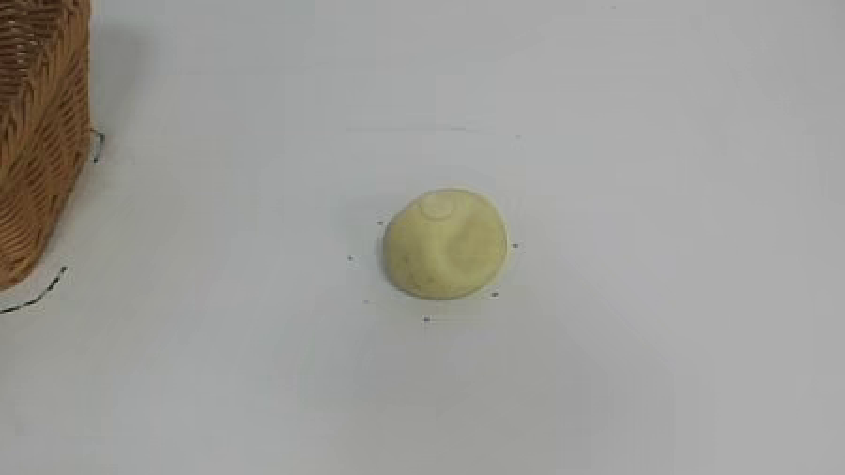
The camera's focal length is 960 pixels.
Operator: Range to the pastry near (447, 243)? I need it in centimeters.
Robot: The depth of the pastry near (447, 243) is 48.1 cm.
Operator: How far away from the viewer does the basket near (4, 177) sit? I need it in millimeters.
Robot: In camera coordinates, the basket near (4, 177) has a depth of 462 mm.
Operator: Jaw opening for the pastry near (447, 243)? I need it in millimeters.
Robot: In reality, the pastry near (447, 243) is 67 mm wide.
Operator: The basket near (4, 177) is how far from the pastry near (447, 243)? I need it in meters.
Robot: The basket near (4, 177) lies at a distance from the pastry near (447, 243) of about 0.214 m.
